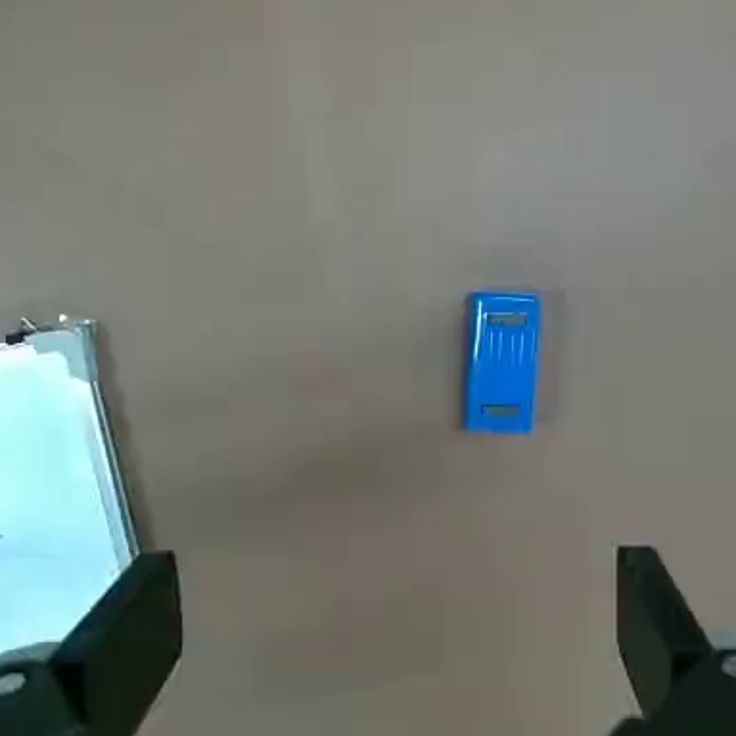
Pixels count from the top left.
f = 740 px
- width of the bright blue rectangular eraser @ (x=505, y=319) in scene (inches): 2.0
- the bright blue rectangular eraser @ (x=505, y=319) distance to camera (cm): 56.3
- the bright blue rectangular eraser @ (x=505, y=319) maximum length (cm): 10.7
